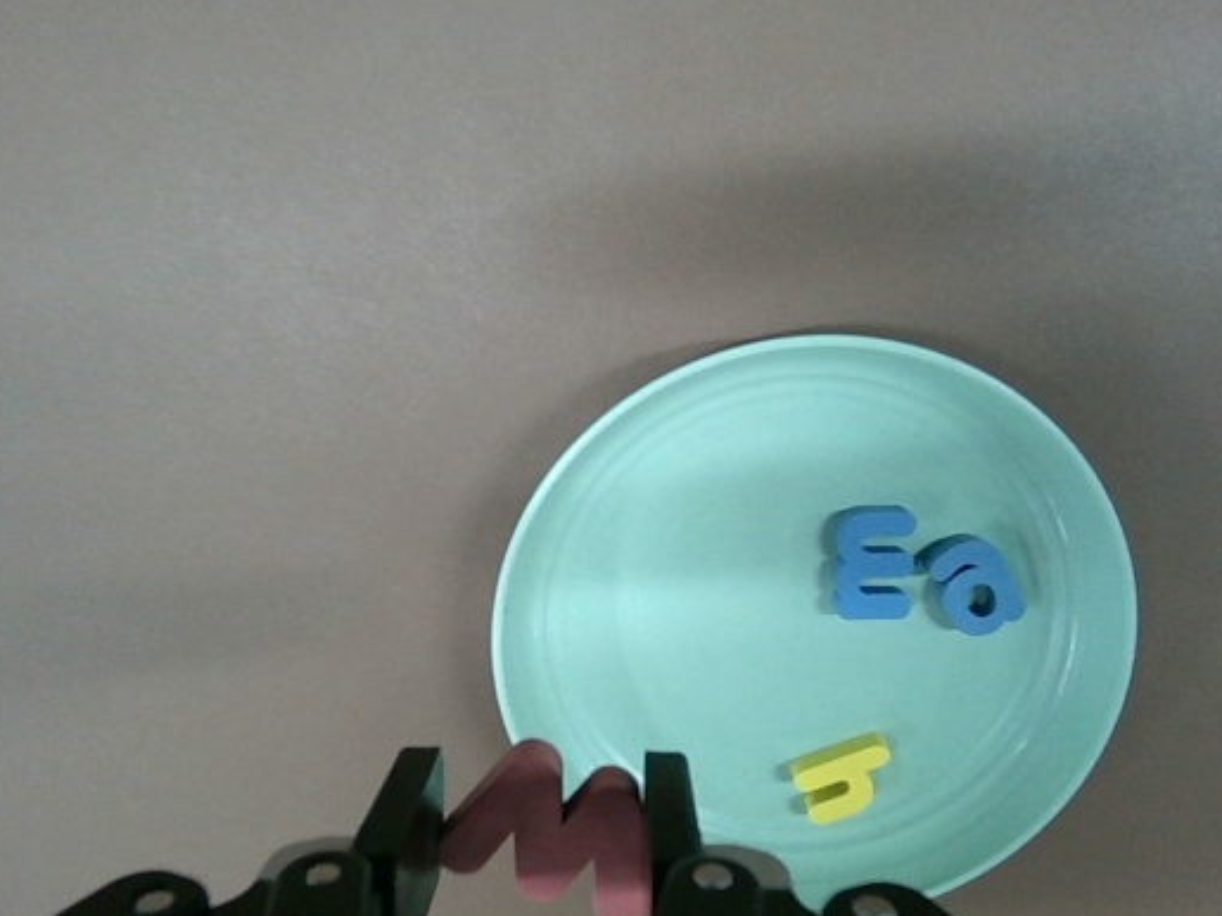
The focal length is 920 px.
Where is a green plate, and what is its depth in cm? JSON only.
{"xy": [667, 620], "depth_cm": 31.1}
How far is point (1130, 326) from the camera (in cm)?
28.3
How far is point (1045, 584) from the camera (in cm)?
29.7
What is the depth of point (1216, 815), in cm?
32.5
